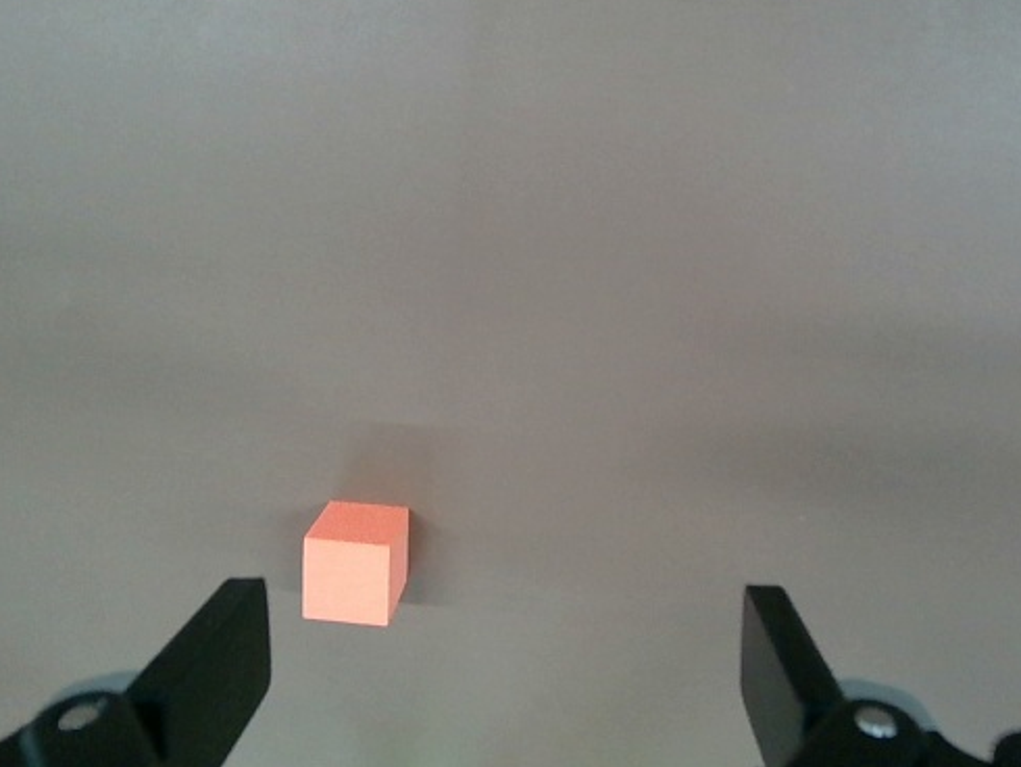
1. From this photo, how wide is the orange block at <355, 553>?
That'd be about 3 inches.
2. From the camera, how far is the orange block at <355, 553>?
Roughly 22 inches from the viewpoint.
